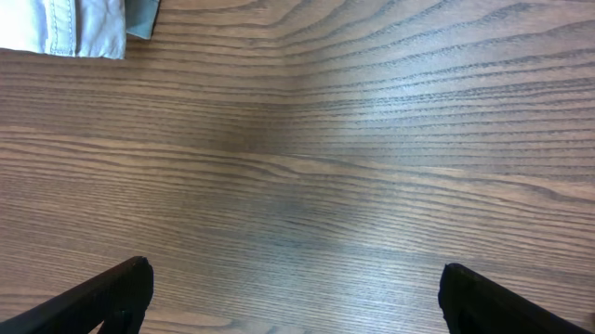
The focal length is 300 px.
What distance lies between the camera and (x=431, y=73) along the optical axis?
218mm

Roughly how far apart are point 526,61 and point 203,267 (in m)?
0.304

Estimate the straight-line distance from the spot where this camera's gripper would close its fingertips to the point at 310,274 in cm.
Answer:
17.9

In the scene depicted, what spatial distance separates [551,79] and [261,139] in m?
0.213

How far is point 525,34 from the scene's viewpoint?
205 mm

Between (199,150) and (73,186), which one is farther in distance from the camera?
(73,186)

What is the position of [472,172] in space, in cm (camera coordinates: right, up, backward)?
(13.3, -0.3, -22.9)

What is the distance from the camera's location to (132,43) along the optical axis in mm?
237

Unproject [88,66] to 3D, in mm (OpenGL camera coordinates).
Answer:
(-172, 83, -245)

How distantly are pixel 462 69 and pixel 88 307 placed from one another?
9.58 inches

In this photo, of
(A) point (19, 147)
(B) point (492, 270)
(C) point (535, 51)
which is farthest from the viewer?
(A) point (19, 147)

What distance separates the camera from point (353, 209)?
24.6 centimetres

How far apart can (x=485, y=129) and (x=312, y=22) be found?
15.0cm

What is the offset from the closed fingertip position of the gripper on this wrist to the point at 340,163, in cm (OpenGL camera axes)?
(3.4, 3.7, -14.4)

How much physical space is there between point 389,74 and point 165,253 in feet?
0.807

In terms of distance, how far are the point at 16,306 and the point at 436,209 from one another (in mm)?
422

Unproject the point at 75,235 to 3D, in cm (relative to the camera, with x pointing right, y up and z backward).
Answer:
(-21.1, -6.4, -28.3)

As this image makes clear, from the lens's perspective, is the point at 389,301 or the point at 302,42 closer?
the point at 302,42

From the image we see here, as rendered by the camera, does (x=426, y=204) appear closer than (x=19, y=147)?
Yes

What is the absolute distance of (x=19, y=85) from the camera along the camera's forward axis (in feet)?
0.841

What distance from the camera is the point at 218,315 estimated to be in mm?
285

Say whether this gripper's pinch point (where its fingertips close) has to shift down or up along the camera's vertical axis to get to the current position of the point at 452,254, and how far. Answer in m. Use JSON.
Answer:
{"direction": "down", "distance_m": 0.038}

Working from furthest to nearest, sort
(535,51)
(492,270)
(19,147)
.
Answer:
(19,147), (492,270), (535,51)

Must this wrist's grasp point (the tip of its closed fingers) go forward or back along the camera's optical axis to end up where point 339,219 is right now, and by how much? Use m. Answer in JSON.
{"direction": "forward", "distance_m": 0.155}

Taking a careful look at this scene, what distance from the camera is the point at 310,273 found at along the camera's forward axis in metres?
0.264

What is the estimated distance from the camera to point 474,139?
0.735ft

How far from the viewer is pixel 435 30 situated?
0.211 metres
